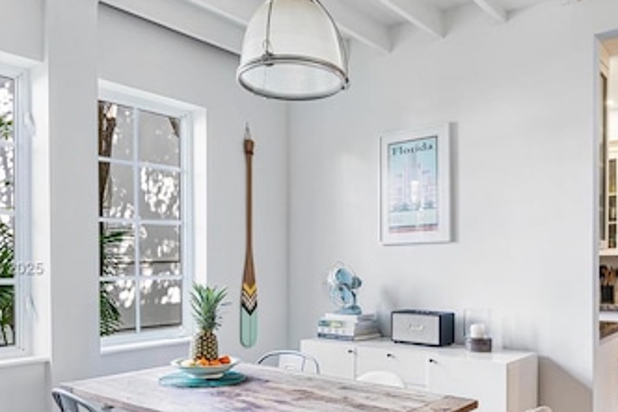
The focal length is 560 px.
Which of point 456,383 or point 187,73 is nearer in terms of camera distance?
point 456,383

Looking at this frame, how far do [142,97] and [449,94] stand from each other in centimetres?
182

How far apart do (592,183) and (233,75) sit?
240 cm

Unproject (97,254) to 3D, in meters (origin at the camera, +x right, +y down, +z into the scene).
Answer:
(-1.09, 0.27, 3.17)

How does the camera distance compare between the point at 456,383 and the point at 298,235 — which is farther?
the point at 298,235

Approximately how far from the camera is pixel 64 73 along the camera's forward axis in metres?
3.14

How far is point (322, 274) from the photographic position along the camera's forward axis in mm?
3976

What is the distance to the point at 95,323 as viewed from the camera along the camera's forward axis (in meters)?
3.12

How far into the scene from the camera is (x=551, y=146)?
2.90m

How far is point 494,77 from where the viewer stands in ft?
10.5

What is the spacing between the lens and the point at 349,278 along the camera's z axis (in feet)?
11.6

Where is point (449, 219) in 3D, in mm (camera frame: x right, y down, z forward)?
(845, 79, 3276)

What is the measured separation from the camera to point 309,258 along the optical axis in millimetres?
4074

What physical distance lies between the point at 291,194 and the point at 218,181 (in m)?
0.62

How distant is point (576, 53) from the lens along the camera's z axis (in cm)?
287

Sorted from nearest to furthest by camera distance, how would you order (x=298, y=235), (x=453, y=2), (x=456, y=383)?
(x=456, y=383), (x=453, y=2), (x=298, y=235)

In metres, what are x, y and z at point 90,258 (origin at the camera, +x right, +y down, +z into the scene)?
(-1.11, 0.29, 3.14)

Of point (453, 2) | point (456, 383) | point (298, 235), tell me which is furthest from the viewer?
point (298, 235)

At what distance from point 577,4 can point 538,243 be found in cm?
126

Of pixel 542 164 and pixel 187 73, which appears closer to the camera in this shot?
pixel 542 164

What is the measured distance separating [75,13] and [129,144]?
75 centimetres

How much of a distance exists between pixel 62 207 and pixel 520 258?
2395 mm

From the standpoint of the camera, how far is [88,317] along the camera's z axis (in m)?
3.09
